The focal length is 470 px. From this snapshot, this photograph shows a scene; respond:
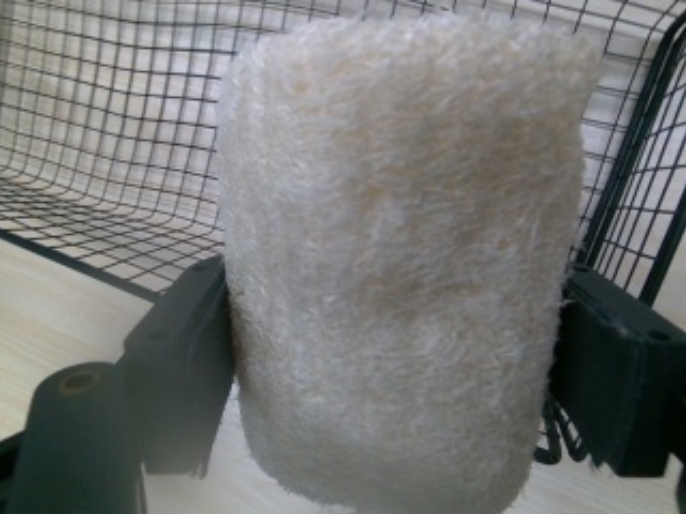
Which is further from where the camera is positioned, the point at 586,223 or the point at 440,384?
the point at 586,223

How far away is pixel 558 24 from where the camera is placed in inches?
7.47

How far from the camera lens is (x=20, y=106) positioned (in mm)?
289

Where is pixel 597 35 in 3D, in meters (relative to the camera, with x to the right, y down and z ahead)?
(0.102, -0.089, 0.186)

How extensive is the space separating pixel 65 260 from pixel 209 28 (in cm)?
14.1

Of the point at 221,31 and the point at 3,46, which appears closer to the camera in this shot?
the point at 221,31

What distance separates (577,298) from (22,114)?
0.334 metres

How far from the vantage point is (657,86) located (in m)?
0.180

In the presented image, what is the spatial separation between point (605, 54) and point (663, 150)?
0.045m

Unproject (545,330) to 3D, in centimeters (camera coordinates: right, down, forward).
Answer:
(3.1, 1.1, 7.1)

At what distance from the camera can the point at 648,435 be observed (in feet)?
0.227

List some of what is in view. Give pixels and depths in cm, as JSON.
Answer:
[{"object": "roll", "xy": [399, 258], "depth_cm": 6.4}]

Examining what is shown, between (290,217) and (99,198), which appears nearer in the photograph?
(290,217)

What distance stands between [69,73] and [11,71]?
47 millimetres

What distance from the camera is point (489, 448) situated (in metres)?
0.074

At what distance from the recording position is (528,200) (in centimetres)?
6.3

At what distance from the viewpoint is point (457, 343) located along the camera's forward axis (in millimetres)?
68

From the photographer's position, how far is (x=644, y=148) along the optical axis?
18.5 cm
